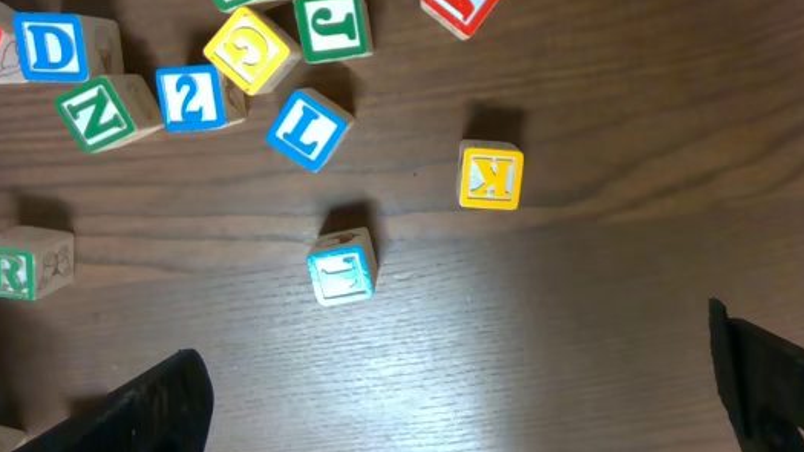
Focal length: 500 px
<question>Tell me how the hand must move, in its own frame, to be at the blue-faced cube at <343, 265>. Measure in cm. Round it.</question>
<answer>left: 5 cm, then down: 7 cm, then forward: 15 cm</answer>
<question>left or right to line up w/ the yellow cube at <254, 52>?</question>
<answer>left</answer>
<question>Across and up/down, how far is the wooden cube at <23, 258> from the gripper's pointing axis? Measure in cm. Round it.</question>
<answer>left: 22 cm, then down: 6 cm</answer>
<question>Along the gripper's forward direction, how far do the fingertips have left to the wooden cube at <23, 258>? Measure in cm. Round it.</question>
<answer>14 cm</answer>
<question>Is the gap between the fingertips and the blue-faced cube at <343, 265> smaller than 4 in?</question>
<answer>no</answer>
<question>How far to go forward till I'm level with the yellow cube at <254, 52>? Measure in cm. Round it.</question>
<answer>16 cm</answer>
